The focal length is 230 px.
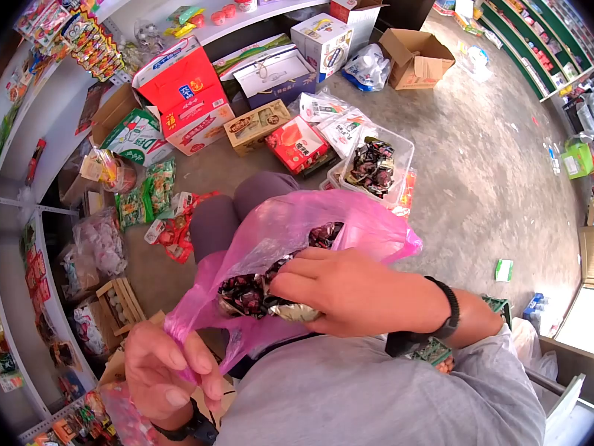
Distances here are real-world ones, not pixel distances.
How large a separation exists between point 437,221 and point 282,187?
807 mm

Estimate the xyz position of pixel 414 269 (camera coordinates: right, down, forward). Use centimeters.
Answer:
(51.7, 20.3, 89.7)

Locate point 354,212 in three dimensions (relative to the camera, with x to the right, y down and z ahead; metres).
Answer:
(0.070, -0.013, 0.271)

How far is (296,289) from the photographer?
19.5cm

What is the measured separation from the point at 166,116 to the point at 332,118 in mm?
673

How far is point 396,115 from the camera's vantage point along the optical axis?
3.124ft

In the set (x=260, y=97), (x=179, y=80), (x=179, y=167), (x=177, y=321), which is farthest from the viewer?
(x=179, y=167)

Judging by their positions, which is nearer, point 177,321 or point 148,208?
point 177,321

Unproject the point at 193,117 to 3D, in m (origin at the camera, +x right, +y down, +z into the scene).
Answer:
(-0.394, -0.405, 0.744)

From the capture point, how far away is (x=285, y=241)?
24.6 centimetres

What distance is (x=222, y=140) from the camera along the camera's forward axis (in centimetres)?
93.3

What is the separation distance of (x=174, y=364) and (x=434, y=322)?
0.24 meters

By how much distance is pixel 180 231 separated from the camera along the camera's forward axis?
88.5cm

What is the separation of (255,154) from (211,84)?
36.6 centimetres

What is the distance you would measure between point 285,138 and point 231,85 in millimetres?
428

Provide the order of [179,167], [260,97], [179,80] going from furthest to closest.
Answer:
[179,167] → [260,97] → [179,80]

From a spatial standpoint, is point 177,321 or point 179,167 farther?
point 179,167

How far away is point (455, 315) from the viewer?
19.5 centimetres

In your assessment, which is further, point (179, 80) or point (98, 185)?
point (98, 185)

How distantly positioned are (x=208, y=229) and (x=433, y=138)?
1073 mm

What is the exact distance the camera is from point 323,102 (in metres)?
0.88

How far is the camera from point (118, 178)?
82.9 centimetres

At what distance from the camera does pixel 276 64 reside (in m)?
0.80
